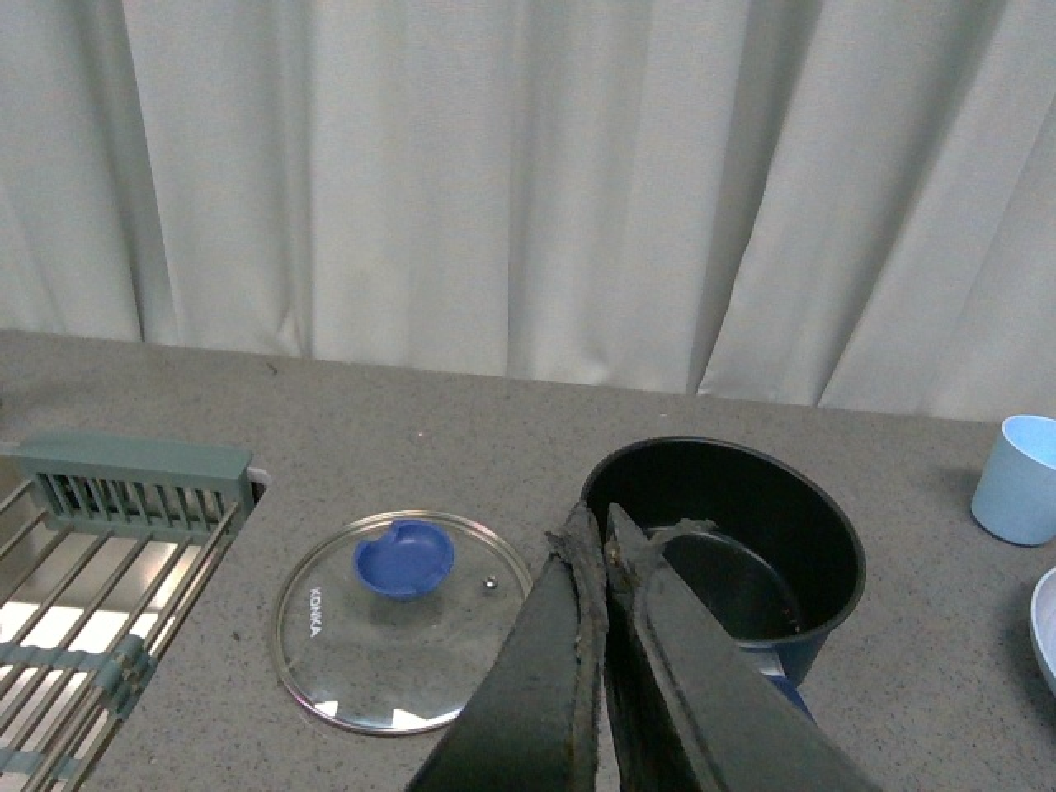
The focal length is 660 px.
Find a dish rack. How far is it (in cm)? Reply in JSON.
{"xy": [119, 527], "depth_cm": 56.6}
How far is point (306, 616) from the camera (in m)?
0.431
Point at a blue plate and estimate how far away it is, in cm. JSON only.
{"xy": [401, 565], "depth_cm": 40.9}
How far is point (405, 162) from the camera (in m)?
0.572
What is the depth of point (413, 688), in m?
0.390
